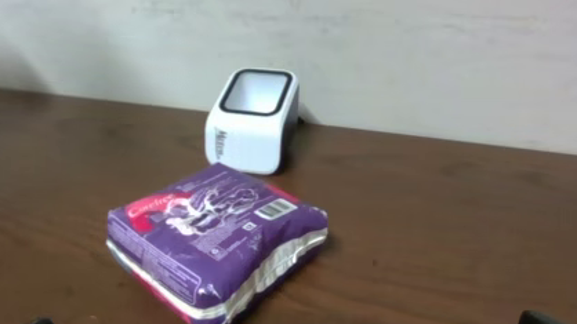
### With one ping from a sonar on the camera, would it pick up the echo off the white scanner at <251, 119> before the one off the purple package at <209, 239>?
no

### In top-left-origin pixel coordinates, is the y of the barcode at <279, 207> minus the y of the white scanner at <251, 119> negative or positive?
positive

